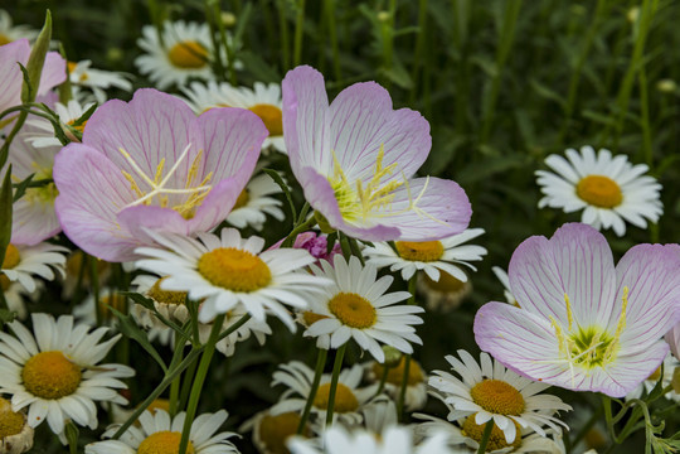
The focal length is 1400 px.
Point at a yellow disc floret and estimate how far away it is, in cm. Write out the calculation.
Location: (234, 269)
Edge pixels: (198, 262), (271, 278)
Size in pixels = sqrt((271 - 198)^2 + (278 - 262)^2) = 75 px
Actual size ≈ 1.8 cm
Distance from the camera = focal length * actual size / size in pixels = 1400 * 1.8 / 75 = 33.6 cm
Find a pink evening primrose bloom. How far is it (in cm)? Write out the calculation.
Location: (153, 172)
Edge pixels: (57, 212), (266, 129)
Size in pixels = sqrt((266 - 57)^2 + (212 - 129)^2) = 225 px
Actual size ≈ 6.0 cm
Distance from the camera = focal length * actual size / size in pixels = 1400 * 6.0 / 225 = 37.3 cm
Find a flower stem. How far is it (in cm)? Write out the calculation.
Location: (312, 387)
Edge pixels: (299, 434), (324, 348)
Size in pixels = sqrt((324 - 299)^2 + (434 - 348)^2) = 90 px
Actual size ≈ 2.6 cm
Distance from the camera = focal length * actual size / size in pixels = 1400 * 2.6 / 90 = 40.4 cm
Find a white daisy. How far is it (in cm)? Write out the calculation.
Location: (232, 274)
Edge pixels: (136, 251), (320, 291)
Size in pixels = sqrt((320 - 136)^2 + (291 - 251)^2) = 188 px
Actual size ≈ 4.5 cm
Distance from the camera = focal length * actual size / size in pixels = 1400 * 4.5 / 188 = 33.5 cm
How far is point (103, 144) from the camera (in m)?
0.376
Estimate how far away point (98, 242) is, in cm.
35.3
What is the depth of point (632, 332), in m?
0.393
